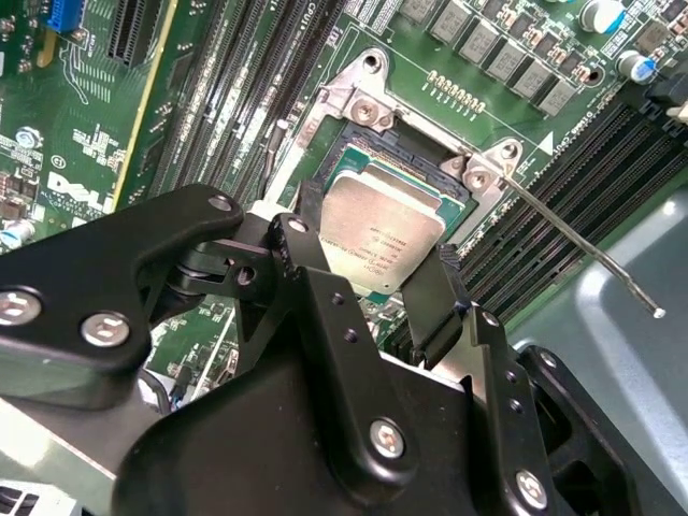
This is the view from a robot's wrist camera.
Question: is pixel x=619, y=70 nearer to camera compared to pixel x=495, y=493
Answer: No.

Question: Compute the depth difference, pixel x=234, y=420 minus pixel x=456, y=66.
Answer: -7.0cm.

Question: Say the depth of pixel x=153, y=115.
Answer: 11.9cm.

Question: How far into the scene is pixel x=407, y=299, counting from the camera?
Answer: 15.3cm.

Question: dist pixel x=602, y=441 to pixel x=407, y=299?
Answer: 7.4cm.

